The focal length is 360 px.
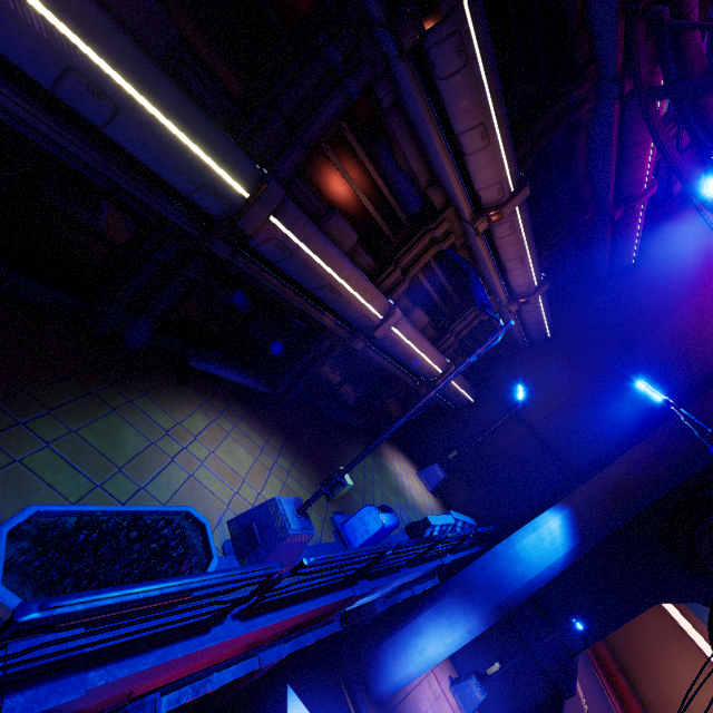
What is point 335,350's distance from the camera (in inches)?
436

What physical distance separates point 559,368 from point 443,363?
6.50 m

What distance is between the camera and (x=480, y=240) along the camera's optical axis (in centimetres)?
1040

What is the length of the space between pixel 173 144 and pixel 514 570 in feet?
44.6

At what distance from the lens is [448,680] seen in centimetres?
1478

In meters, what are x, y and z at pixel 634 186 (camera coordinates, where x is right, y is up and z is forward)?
(9.37, 5.73, 12.02)

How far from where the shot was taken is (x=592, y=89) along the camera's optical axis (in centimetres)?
930

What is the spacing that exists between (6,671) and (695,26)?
518 inches

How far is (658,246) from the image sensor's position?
1597cm

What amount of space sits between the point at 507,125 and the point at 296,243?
213 inches

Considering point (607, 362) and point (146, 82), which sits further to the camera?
point (607, 362)

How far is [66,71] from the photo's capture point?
423 centimetres

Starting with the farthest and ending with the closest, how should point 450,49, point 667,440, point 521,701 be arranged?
point 521,701 → point 667,440 → point 450,49

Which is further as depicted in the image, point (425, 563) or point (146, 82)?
point (425, 563)

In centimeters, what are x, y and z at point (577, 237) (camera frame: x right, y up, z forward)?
(908, 487, 1463)

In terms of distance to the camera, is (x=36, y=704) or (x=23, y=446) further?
(x=23, y=446)

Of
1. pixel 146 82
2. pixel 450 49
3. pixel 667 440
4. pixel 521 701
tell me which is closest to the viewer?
pixel 146 82

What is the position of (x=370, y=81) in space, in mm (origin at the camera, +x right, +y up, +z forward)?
(259, 5103, 6625)

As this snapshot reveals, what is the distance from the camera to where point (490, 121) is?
750 cm

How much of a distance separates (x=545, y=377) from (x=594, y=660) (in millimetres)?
33003

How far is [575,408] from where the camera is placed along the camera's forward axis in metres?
15.8

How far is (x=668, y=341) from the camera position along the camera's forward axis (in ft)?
49.4

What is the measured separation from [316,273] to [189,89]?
373 centimetres
